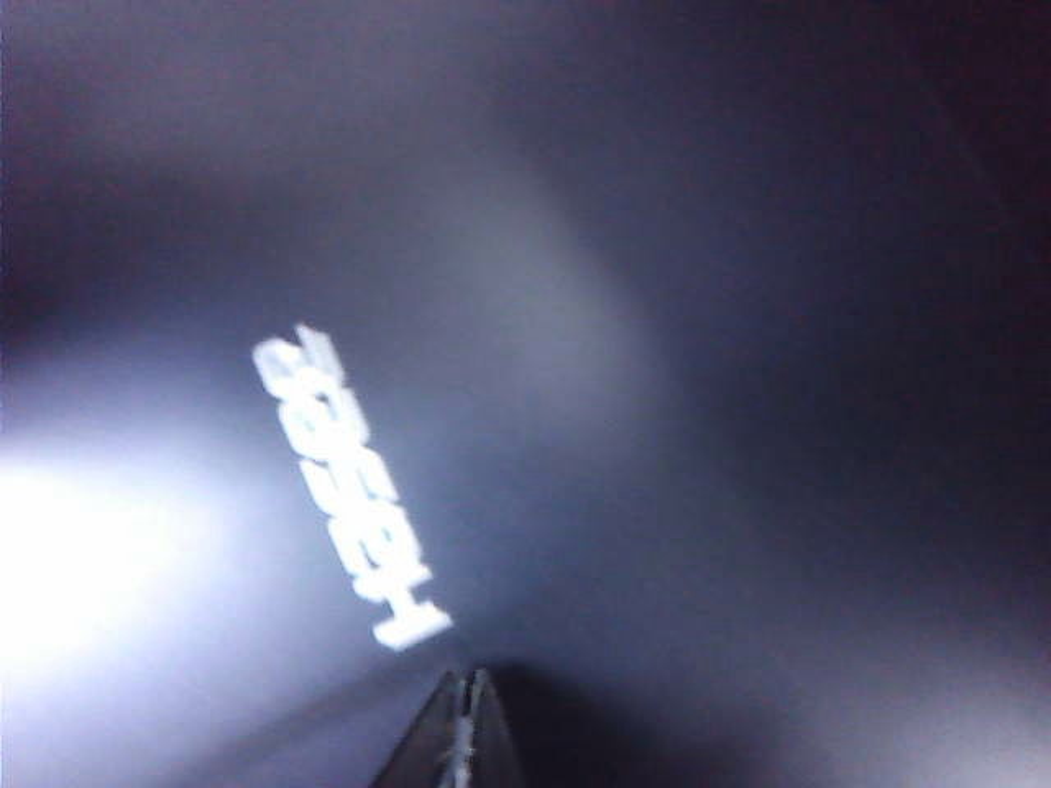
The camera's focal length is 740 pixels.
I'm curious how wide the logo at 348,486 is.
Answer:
1.2 cm
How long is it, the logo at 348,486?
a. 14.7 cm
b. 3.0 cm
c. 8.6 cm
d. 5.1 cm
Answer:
d
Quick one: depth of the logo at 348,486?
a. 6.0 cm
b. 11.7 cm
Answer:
b
